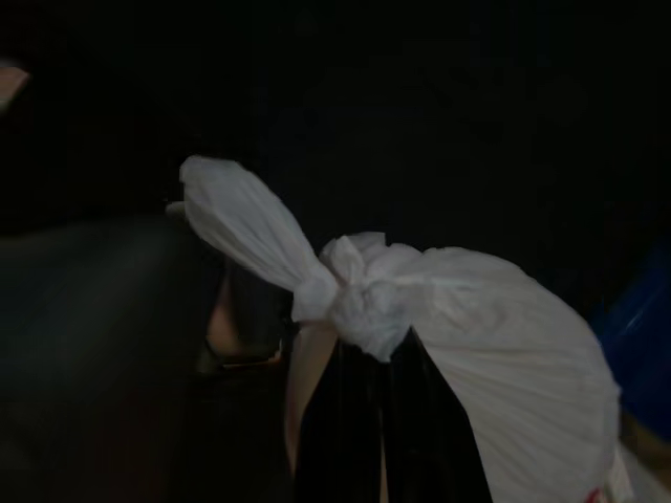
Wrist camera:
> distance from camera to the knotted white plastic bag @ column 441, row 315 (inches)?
4.7 inches
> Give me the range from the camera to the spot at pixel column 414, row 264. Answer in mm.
123 millimetres
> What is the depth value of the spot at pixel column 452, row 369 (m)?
0.121 metres
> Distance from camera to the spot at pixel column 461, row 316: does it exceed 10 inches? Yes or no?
No
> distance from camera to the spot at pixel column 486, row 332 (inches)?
4.9 inches
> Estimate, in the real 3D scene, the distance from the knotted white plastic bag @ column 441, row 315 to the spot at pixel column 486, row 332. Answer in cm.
1.7 centimetres
